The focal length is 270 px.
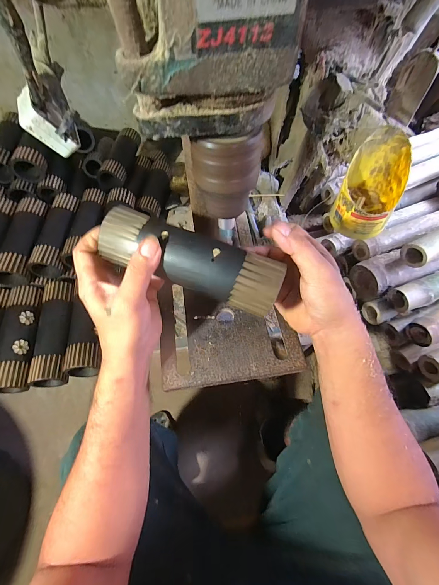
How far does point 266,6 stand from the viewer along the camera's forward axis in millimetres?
89

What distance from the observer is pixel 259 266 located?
0.791ft

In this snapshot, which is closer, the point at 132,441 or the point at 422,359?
the point at 132,441

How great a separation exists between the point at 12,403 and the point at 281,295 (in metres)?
1.04

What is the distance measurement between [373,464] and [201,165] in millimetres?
327

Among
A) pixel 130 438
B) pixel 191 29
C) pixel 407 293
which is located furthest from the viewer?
pixel 407 293

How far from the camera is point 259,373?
0.29 meters

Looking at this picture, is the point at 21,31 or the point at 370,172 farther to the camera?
the point at 370,172

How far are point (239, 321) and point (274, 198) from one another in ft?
1.40

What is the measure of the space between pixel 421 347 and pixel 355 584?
36.5 cm

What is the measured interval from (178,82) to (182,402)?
0.98 meters

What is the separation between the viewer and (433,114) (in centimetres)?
88.5

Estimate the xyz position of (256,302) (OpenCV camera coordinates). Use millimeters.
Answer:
(34, 9, 241)

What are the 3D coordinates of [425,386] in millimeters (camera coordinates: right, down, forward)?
(361, 165, 466)

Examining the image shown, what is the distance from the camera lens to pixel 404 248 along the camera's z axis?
0.49m

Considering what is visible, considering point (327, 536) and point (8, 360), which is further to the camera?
point (8, 360)

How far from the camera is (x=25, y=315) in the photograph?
0.46 meters

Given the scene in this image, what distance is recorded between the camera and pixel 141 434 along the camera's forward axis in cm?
29.3

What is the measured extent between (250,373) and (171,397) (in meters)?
0.75

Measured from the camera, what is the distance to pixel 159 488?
409mm

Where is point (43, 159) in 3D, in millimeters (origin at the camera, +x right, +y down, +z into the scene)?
(-368, -277, 556)

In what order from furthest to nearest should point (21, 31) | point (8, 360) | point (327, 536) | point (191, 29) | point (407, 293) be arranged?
point (407, 293)
point (8, 360)
point (327, 536)
point (21, 31)
point (191, 29)

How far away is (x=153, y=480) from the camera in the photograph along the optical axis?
1.347 ft
